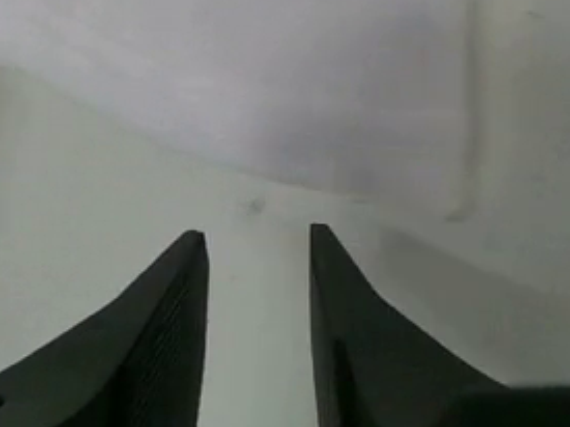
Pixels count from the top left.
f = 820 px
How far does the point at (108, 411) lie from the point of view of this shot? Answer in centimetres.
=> 7.7 cm.
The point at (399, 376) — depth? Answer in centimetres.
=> 8.3 cm.
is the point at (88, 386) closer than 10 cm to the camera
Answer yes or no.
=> Yes.
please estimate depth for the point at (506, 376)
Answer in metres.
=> 0.166 m.
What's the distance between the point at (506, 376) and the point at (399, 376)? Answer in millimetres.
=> 90 mm.
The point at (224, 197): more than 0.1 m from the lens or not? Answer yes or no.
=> Yes.
